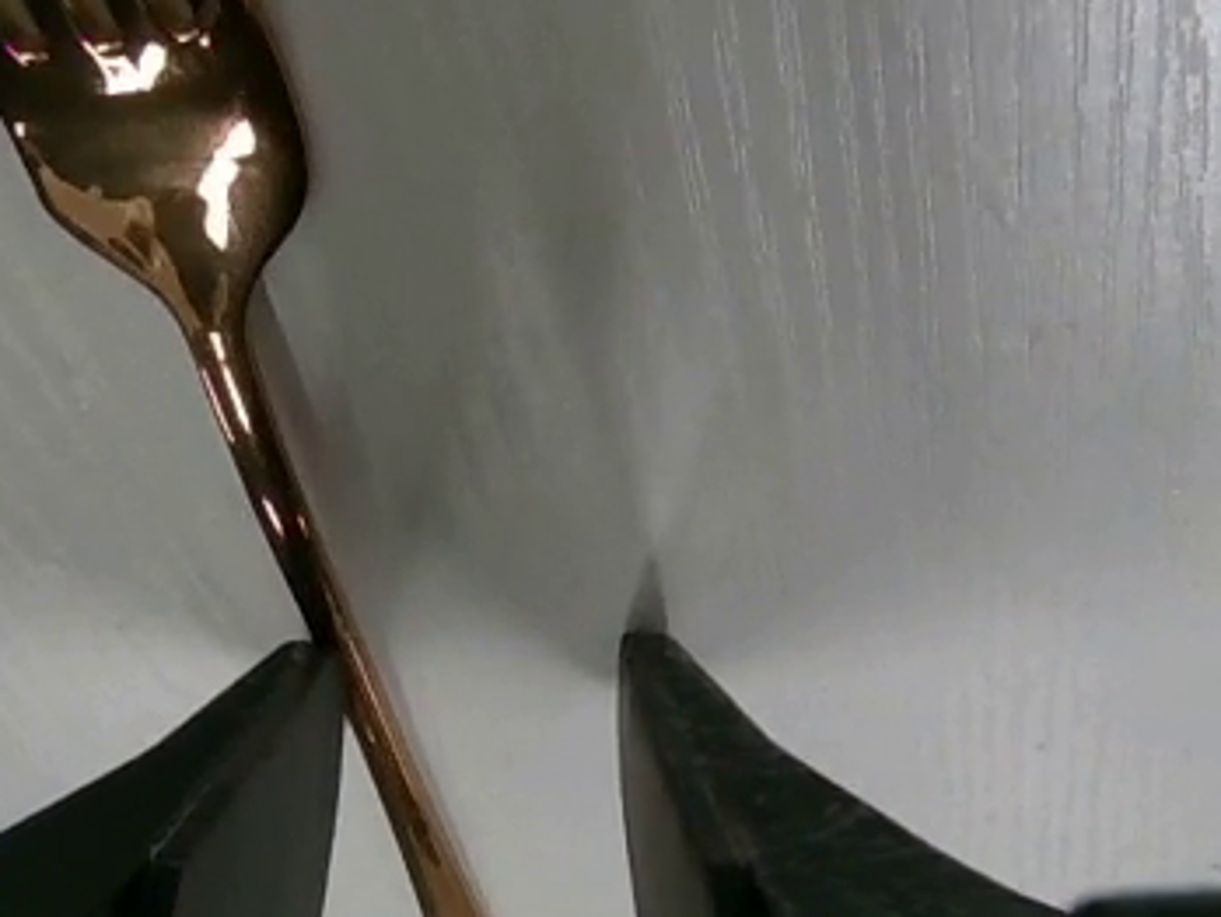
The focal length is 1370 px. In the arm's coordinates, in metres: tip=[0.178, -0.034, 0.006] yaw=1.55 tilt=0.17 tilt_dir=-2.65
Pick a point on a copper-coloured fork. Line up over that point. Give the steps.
Copper-coloured fork: at (145, 106)
Where the gripper would land: (470, 658)
Gap right in the image ≈ -0.021 m
Gap up in the image ≈ 0.066 m
Image right, in the arm's axes = (cos(yaw), sin(yaw)) = (cos(1.55), sin(1.55)) = (0.021, 1.000)
Image up, in the arm's axes = (-sin(yaw), cos(yaw)) = (-1.000, 0.021)
Move = gap right × image right + gap up × image up = -0.021 × (0.021, 1.000) + 0.066 × (-1.000, 0.021) = (-0.066, -0.020) m
New position = tip + move = (0.178, -0.034) + (-0.066, -0.020) = (0.112, -0.054) m
Distance to move = √((-0.066)² + (-0.020)²) = 0.069 m
Lined up to begin with (within 0.02 m)? 0.069 ≥ 0.02, so no
